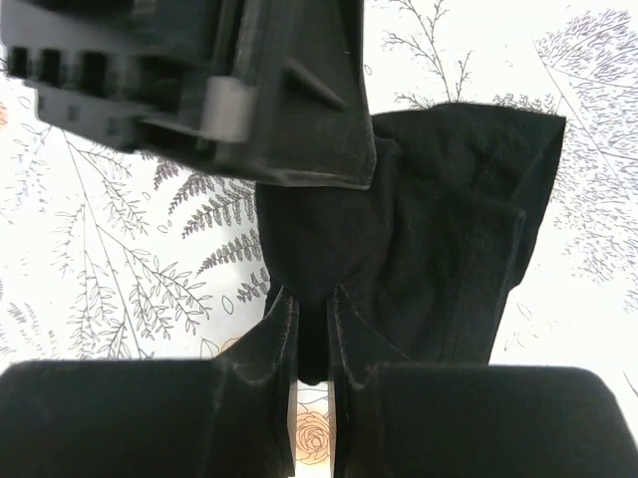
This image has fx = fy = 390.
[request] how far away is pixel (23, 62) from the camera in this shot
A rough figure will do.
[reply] approx. 9 centimetres
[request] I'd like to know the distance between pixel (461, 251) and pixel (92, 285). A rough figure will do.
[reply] approx. 17 centimetres
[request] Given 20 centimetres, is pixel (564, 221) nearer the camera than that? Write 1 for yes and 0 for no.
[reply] 1
